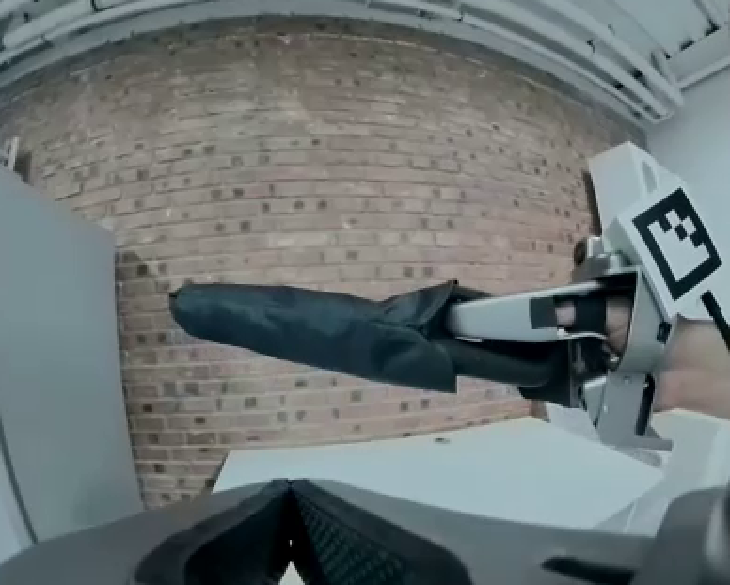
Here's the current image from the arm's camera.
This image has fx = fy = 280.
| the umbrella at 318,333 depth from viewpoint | 20.7 cm |
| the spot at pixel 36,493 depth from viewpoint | 21.1 cm |
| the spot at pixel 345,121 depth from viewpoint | 103.7 cm |
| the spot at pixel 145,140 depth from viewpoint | 80.2 cm |
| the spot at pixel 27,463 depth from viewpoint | 21.5 cm |
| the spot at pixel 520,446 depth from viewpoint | 87.6 cm |
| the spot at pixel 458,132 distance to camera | 119.0 cm |
